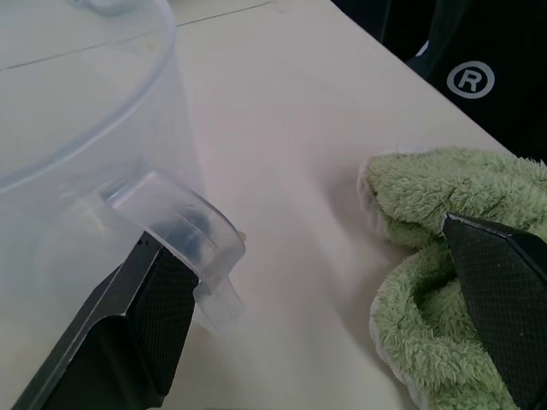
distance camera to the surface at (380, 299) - 13.6 cm
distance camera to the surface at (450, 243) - 9.7 cm
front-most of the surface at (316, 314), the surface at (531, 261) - the surface at (531, 261)
